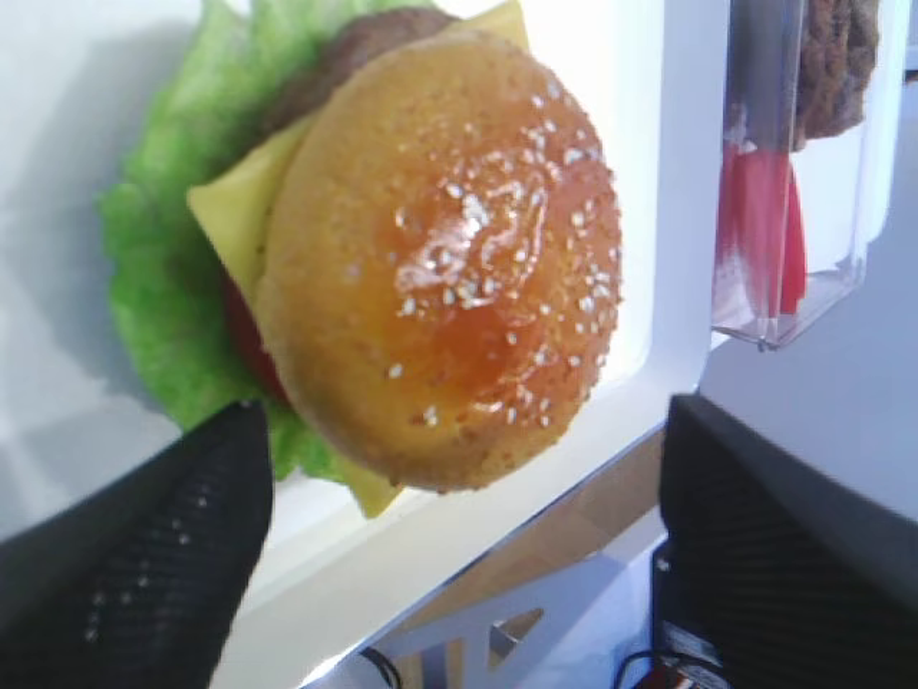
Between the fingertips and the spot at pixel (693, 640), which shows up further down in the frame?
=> The spot at pixel (693, 640).
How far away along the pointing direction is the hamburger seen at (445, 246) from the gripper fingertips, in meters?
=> Around 0.013 m.
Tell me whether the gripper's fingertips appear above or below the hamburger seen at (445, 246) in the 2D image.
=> Below.
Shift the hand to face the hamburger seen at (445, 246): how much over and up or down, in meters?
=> 0.003 m left, then 0.037 m up.
